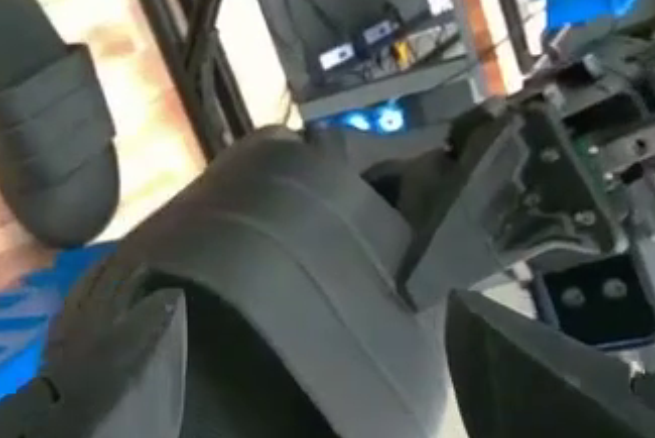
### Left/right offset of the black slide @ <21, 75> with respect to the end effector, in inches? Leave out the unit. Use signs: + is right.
-7.4

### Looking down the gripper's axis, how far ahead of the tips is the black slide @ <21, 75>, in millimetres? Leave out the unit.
373

